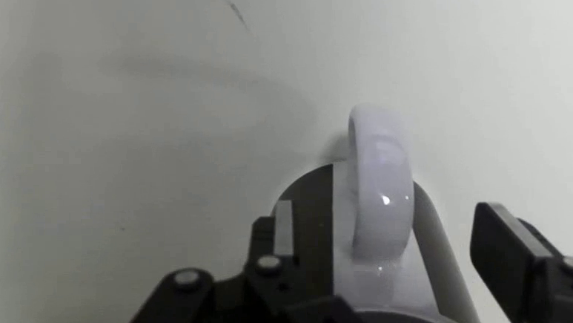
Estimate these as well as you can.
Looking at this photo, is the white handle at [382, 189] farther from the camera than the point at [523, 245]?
Yes.
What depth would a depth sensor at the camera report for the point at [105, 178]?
The point at [105, 178] is at a depth of 25.1 cm.
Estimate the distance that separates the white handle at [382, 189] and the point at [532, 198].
In the real scene, the white handle at [382, 189] and the point at [532, 198] are separated by 12.3 cm, point to point.
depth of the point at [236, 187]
The distance between the lens and the point at [236, 187] is 24.9 cm.
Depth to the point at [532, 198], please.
The distance from the camera to the point at [532, 198] comes out to 24.2 cm.
